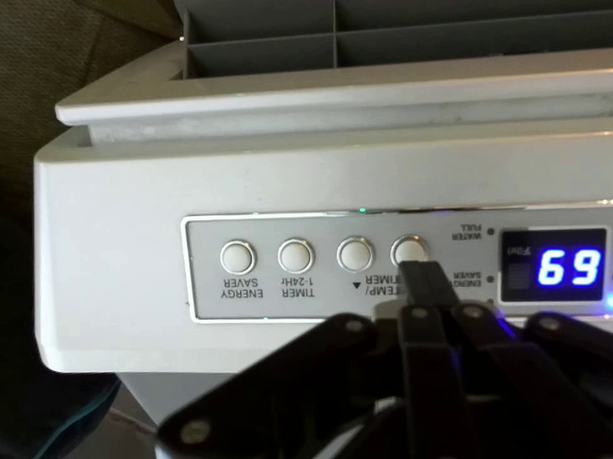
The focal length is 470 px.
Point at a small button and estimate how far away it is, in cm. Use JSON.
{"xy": [356, 255], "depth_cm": 19.8}
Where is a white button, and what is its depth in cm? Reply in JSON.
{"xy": [237, 257], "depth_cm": 20.4}
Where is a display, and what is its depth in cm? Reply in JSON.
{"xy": [552, 259], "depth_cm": 19.0}
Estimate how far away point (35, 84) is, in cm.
32.8
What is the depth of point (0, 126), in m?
0.333
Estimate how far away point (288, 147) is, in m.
0.196
